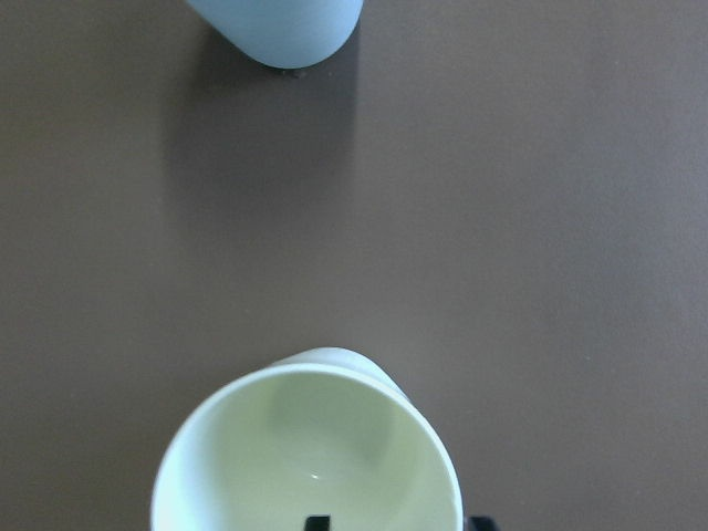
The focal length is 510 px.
Give me the range from the camera to the spot at pixel column 691, row 81. In centimeters, please. Number only. -> 20.3
quick q: the spot at pixel column 662, row 330 under 10 cm from the cam? -> No.
In this photo, does the spot at pixel column 578, row 147 lie less than 10 cm from the point the shot was taken from? -> No.
How far into the scene is the spot at pixel column 361, row 184, counting from the camera in centimeters? Number only. -> 20.6
